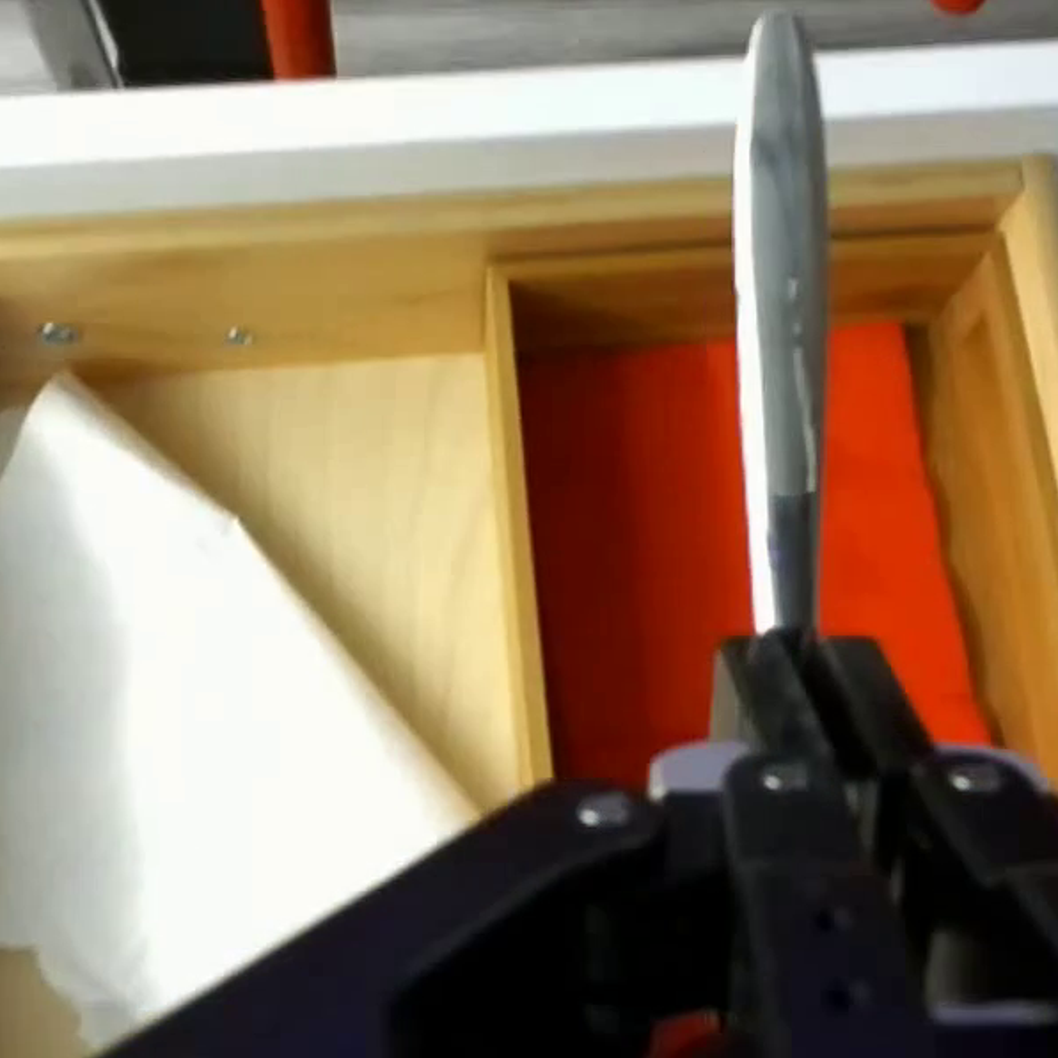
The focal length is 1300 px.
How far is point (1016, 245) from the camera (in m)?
0.376
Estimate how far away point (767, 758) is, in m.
0.131
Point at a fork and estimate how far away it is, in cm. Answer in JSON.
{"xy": [785, 311], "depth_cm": 16.3}
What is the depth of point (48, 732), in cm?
38.8
